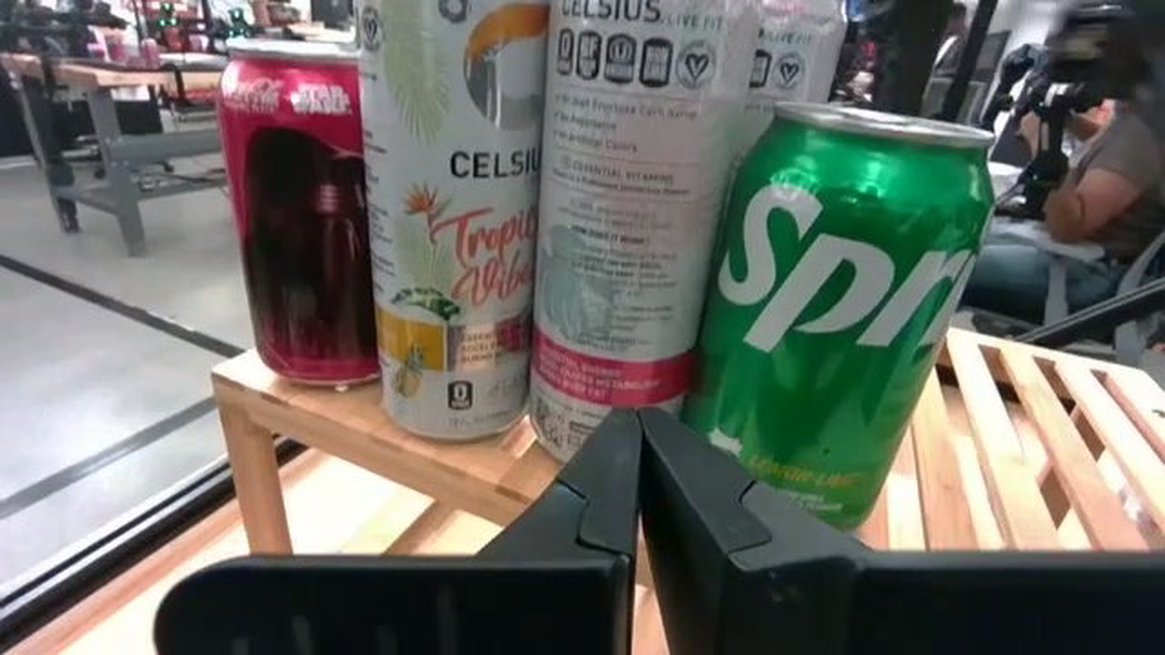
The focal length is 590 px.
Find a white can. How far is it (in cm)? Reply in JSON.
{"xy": [455, 51], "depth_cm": 15.2}
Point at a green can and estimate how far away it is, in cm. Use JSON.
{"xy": [860, 201], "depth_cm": 14.1}
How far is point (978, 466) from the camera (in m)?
0.24
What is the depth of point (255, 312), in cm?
22.6
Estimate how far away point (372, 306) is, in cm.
22.1
